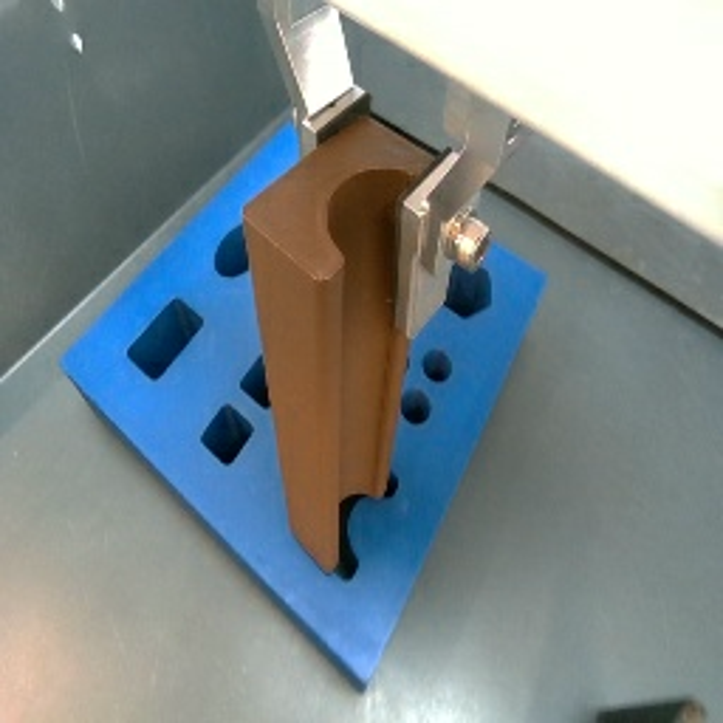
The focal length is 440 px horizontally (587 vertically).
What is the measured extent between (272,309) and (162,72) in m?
0.313

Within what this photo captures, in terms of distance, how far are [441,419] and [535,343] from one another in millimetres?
131

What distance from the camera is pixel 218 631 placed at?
25.4 centimetres

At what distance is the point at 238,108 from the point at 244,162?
3.7cm

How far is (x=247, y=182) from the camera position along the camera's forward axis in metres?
0.342

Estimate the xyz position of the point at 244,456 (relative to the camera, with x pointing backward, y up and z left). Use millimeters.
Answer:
(-247, -40, 61)

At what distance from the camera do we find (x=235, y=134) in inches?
16.74

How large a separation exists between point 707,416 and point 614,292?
0.098 m

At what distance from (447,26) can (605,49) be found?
0.025 meters

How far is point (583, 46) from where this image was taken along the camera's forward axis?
0.205 ft

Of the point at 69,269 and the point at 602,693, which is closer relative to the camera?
the point at 602,693

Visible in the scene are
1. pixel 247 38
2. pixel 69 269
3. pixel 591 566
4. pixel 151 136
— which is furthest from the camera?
pixel 247 38

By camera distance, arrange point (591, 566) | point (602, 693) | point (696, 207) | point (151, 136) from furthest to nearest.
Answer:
point (151, 136) → point (591, 566) → point (602, 693) → point (696, 207)

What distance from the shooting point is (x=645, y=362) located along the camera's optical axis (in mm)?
342

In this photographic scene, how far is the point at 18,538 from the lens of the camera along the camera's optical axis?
0.273m

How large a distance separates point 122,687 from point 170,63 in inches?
13.41

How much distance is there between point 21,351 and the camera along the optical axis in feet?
1.074

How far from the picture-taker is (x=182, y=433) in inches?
9.90

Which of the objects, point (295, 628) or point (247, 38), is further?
point (247, 38)

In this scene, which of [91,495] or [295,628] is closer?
[295,628]

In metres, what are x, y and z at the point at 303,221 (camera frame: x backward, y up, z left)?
(-0.113, 0.027, 0.013)

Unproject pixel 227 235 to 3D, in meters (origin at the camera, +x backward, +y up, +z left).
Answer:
(-0.318, 0.068, 0.091)

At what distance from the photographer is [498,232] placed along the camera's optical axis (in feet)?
1.300
